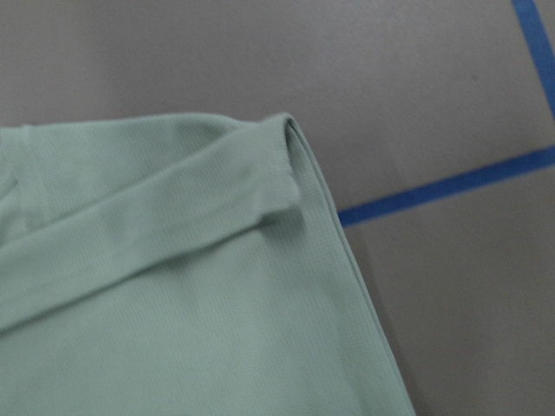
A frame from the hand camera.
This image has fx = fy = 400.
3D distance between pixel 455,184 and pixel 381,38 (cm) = 9.0
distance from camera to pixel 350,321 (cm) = 21.6
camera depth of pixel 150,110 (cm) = 25.1
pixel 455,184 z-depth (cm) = 21.2
